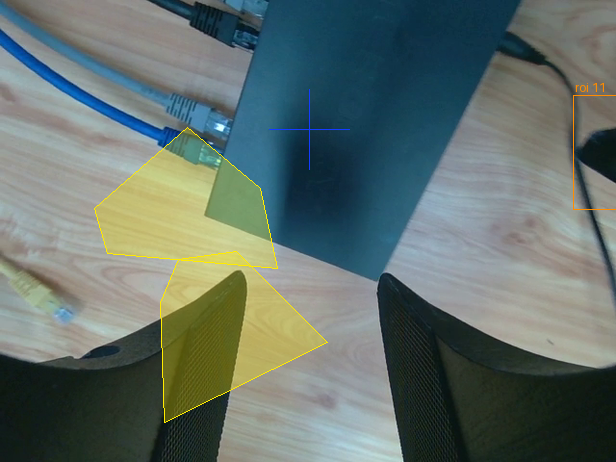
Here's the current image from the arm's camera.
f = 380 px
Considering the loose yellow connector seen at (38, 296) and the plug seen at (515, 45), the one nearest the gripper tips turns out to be the plug.
